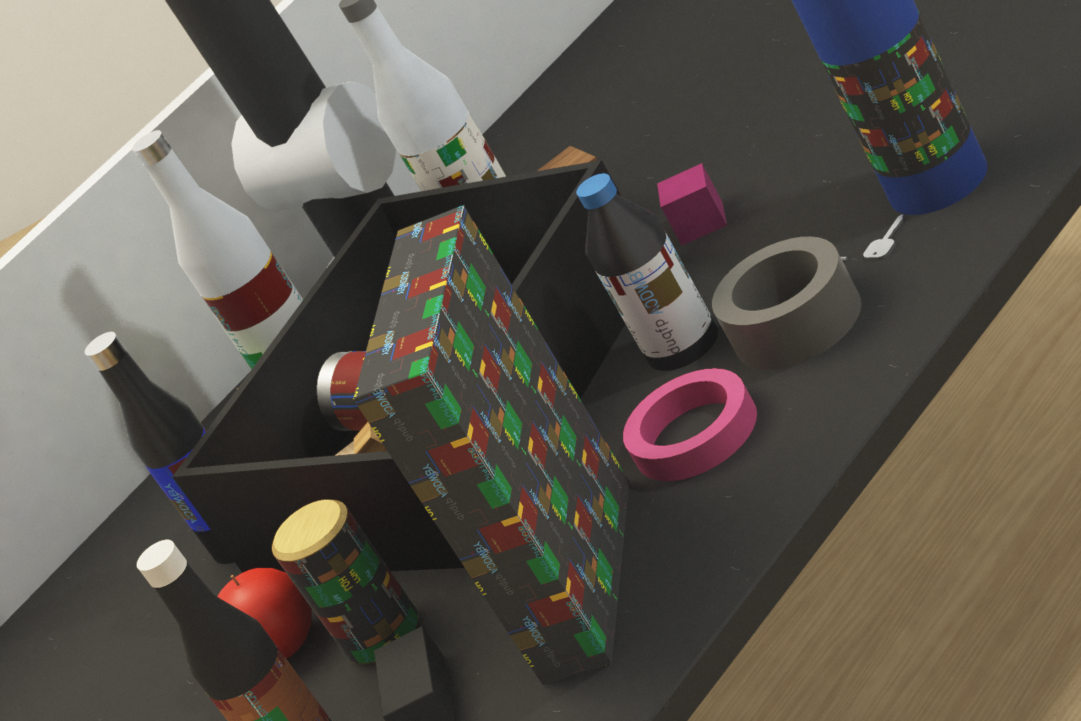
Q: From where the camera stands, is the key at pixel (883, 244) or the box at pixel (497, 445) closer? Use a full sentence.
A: Comparing the key at pixel (883, 244) and the box at pixel (497, 445), the smaller distance from the camera belongs to the box.
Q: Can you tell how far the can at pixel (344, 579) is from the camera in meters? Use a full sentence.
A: The can at pixel (344, 579) has a depth from the camera of 1.75 m.
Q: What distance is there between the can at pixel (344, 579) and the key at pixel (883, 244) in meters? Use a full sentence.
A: The distance of the can at pixel (344, 579) from the key at pixel (883, 244) is about 0.53 m.
